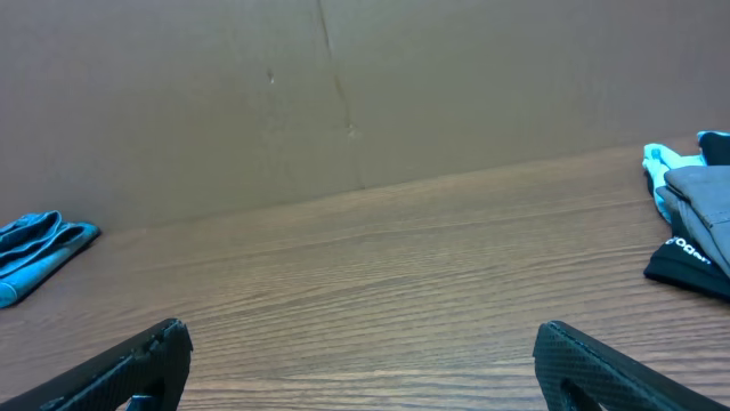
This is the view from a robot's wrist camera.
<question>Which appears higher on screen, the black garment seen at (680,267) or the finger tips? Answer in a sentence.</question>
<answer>The black garment seen at (680,267) is higher in the shot.</answer>
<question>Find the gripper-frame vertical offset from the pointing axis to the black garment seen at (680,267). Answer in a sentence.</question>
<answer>For the arm to point straight at the black garment seen at (680,267), its up/down shift in gripper coordinates is 10 cm down.</answer>
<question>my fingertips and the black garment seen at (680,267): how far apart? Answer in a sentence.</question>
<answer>The distance from the fingertips to the black garment seen at (680,267) is 33 cm.</answer>
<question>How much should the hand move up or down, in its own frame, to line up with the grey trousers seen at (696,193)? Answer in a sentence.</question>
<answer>The TCP, moving up or down in the gripper's own frame to center on the grey trousers seen at (696,193), needs to go 6 cm down.</answer>
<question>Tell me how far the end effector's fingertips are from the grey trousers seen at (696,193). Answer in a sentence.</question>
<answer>From the fingertips, the distance to the grey trousers seen at (696,193) comes to 38 cm.</answer>
